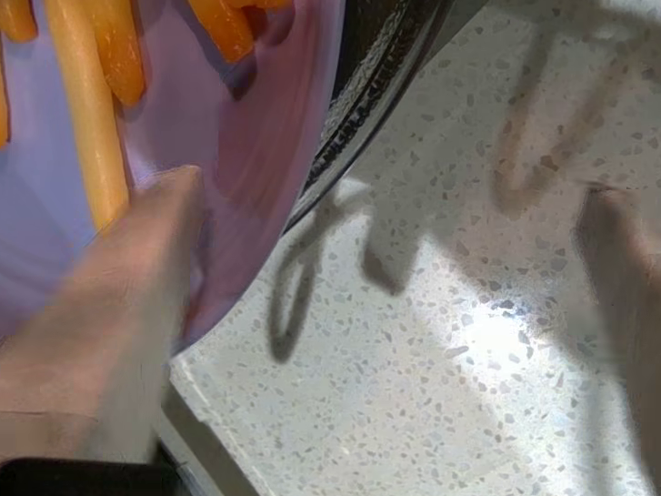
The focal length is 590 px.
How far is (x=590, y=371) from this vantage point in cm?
18.0

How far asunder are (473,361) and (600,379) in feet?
0.129

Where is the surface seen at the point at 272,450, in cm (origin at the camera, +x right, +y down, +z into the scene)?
(-2.5, 8.6, 25.3)

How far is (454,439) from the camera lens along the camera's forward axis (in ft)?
0.693

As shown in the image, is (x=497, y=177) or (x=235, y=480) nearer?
(x=497, y=177)

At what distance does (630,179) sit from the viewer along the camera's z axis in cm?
15.8

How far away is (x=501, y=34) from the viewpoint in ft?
0.524

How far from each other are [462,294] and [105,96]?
4.76 inches

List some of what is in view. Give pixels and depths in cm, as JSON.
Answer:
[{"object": "countertop", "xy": [526, 335], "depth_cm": 18.6}]

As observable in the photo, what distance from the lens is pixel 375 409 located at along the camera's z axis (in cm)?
22.2

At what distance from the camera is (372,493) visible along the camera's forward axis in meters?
0.237

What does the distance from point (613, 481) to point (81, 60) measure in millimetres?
198

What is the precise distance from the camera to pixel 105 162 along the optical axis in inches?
5.58

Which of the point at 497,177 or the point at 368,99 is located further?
the point at 497,177

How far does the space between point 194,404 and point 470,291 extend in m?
0.141

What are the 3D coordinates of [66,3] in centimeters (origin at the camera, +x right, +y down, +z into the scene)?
(-5.9, -5.5, 13.0)

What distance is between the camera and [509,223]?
176 mm

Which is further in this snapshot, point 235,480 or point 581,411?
point 235,480
